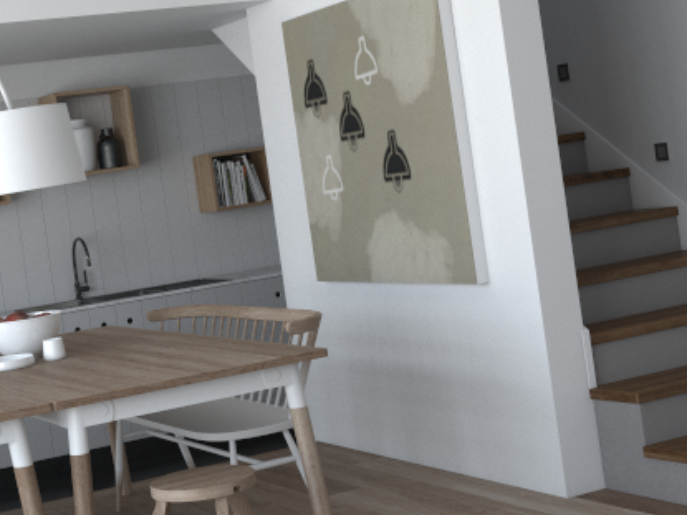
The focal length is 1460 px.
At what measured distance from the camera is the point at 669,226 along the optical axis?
6538 mm

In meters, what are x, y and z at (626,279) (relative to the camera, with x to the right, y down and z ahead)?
(1.13, 0.08, 6.07)

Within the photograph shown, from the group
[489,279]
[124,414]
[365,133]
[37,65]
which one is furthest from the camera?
[37,65]

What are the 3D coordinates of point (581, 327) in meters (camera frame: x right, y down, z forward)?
(0.88, 0.25, 5.59)

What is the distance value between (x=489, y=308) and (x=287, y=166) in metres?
1.66

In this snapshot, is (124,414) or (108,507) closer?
(124,414)

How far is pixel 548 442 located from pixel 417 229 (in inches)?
40.2

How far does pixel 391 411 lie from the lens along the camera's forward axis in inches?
259

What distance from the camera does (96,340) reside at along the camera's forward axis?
234 inches

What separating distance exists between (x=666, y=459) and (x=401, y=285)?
1.47m

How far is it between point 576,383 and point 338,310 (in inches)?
61.7

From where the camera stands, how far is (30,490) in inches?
170

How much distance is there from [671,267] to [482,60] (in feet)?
4.17

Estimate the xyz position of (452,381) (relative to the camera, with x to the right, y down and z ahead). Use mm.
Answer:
(440, 503, 6097)

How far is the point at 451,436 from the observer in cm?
617

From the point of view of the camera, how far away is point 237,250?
8.94 m

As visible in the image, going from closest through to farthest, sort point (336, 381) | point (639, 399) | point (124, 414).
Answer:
1. point (124, 414)
2. point (639, 399)
3. point (336, 381)

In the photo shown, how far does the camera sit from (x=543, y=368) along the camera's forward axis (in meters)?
5.54

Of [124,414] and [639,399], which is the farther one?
[639,399]

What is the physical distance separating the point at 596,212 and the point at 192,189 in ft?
9.61

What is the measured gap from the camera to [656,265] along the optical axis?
6.13m

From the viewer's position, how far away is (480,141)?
223 inches
